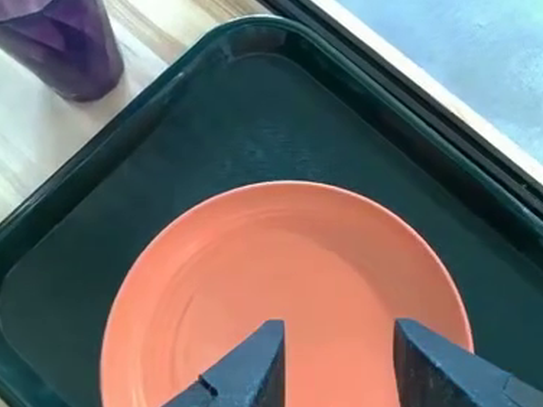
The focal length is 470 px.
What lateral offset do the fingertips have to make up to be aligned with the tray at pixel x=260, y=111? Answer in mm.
Left by 44 mm.
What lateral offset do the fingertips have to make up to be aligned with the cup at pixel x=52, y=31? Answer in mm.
Left by 167 mm.
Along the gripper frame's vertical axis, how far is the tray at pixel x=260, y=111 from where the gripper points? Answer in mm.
Up by 34 mm.
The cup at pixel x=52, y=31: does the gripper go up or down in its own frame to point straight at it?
Up.
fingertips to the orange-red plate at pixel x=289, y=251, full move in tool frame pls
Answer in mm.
Left by 19 mm, down by 64 mm and forward by 237 mm.
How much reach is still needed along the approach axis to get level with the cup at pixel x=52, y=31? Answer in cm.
22.8 cm.
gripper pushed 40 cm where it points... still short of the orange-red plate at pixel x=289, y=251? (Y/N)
N.
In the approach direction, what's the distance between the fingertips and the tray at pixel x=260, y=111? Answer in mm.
304 mm.
